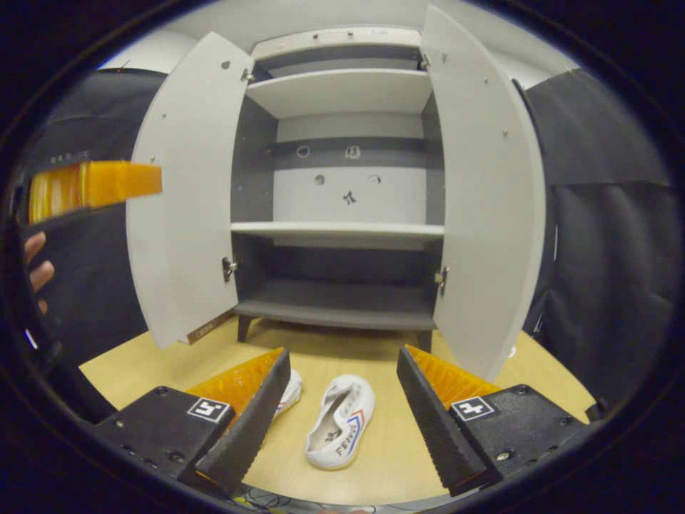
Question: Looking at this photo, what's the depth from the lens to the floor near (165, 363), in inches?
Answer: 14in

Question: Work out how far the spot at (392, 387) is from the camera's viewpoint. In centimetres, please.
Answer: 37cm

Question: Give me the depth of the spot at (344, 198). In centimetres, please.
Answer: 70cm

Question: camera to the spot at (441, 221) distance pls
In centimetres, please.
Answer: 50cm

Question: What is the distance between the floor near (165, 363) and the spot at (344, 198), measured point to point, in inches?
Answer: 29in

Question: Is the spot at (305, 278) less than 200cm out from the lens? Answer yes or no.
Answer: yes

